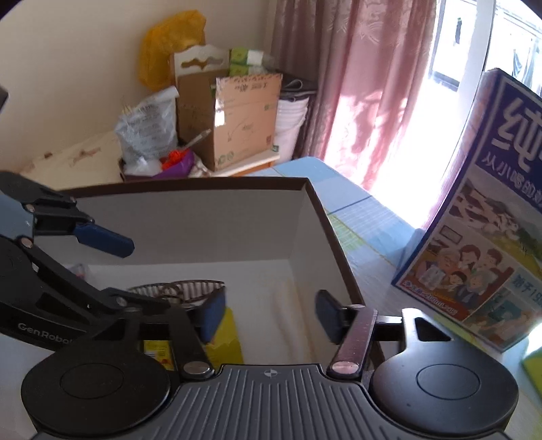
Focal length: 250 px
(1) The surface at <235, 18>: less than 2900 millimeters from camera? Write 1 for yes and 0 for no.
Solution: 1
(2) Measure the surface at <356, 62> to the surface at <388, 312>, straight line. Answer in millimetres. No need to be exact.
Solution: approximately 1258 millimeters
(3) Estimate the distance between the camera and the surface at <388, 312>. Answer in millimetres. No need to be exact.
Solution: approximately 268 millimeters
